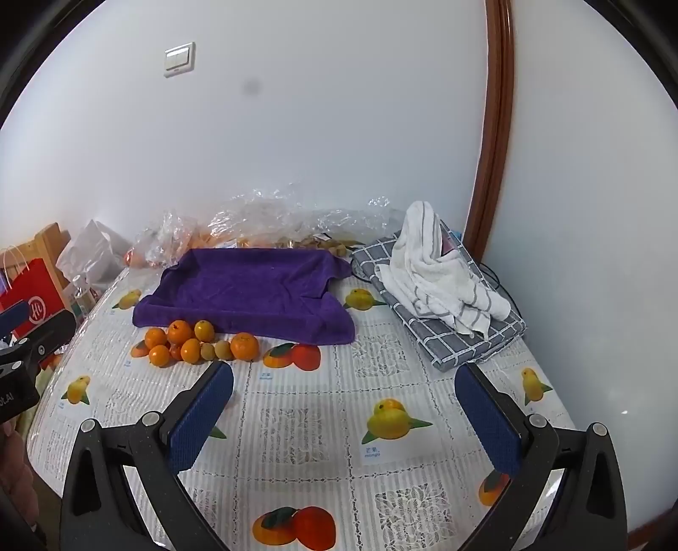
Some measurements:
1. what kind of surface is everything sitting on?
a table with a fruit-print cover
2. From this vantage point, how far off is point (359, 65) (m)?
0.43 m
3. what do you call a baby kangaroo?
a joey
4. How far from the camera would you say the white striped towel located at (436, 271) is (m)?
0.40 m
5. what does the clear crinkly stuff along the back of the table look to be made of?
It looks like thin clear plastic.
6. Which is nearest the camera out of the purple towel located at (250, 292) and the folded grey checked cloth located at (445, 339)?
The folded grey checked cloth
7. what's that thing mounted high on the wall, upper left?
It's a white wall switch.
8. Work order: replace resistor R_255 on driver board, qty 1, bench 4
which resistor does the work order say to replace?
R_255
